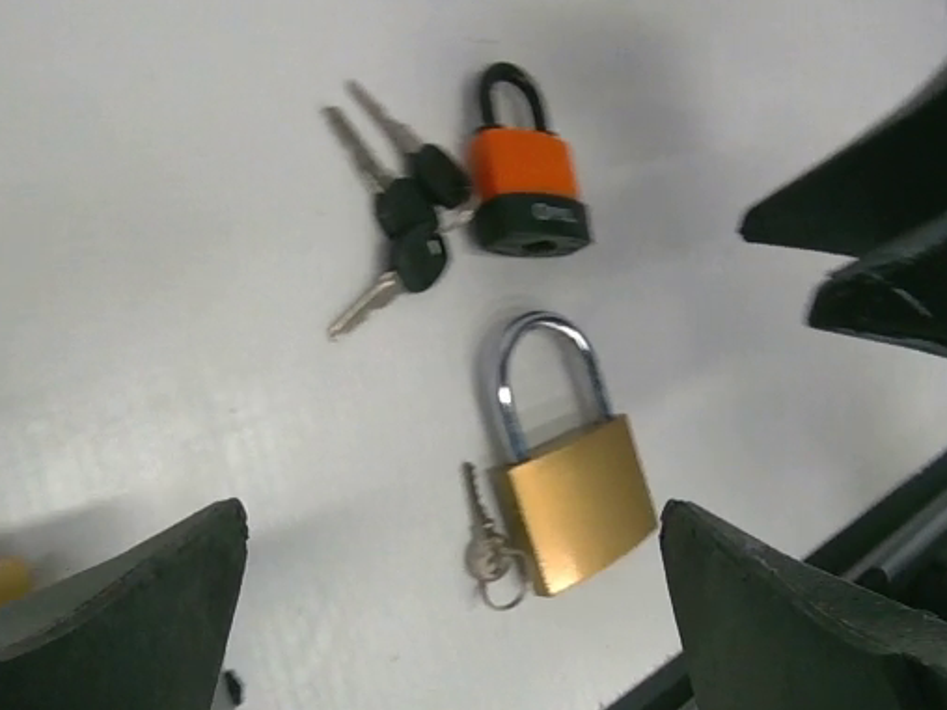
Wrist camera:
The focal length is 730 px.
> What's the distance between the gripper's fingertips and the padlock at [534, 215]?
A) 5.7 in
B) 11.8 in
C) 1.4 in
D) 2.8 in
A)
> Identify whether the black-headed key at [405, 207] is left or right of the gripper in the image.
A) right
B) left
B)
> If we only count the gripper's forward direction, how far is the black-headed key at [405, 207] from the fingertips?
A) 10.6 in
B) 5.2 in
B)
